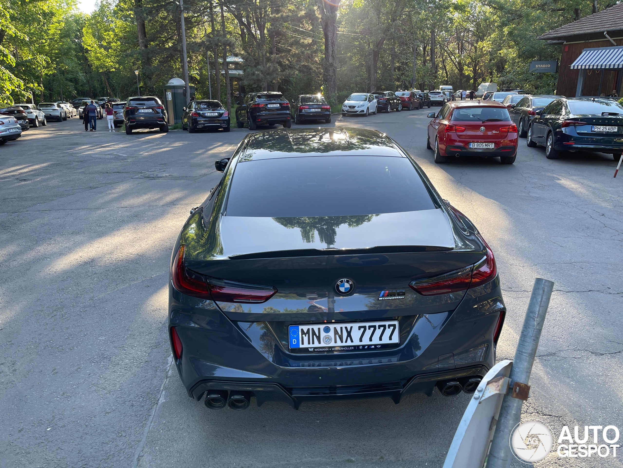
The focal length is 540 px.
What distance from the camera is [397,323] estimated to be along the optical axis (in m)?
2.70

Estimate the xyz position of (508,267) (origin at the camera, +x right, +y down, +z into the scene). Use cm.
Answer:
(210, 36, 579)

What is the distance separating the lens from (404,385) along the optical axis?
272cm

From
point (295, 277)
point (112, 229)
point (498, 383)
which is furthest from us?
point (112, 229)

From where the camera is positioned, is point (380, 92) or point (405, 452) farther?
point (380, 92)

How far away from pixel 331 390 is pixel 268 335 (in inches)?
16.6

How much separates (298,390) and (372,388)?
0.37 meters

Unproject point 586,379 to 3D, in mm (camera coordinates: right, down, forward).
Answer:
(1817, 958, 3580)

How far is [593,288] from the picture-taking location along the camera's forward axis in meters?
5.21

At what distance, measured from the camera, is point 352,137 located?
4.54 m

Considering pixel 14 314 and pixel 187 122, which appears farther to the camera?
pixel 187 122

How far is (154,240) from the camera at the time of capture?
698 cm

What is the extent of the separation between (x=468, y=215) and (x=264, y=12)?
33.2 metres

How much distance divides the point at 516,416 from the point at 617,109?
14044 millimetres

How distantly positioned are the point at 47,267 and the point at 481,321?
4.98m

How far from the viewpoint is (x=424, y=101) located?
54.1 m

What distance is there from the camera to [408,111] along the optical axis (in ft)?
147

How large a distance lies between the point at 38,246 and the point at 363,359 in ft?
18.3

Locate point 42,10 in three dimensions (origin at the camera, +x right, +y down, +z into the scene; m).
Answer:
(-19.97, -16.60, 40.22)

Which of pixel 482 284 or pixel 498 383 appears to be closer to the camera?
pixel 498 383

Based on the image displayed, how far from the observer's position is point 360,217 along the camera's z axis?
10.6 ft

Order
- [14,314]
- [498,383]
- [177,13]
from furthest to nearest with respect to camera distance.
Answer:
[177,13]
[14,314]
[498,383]

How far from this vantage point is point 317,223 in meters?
3.10
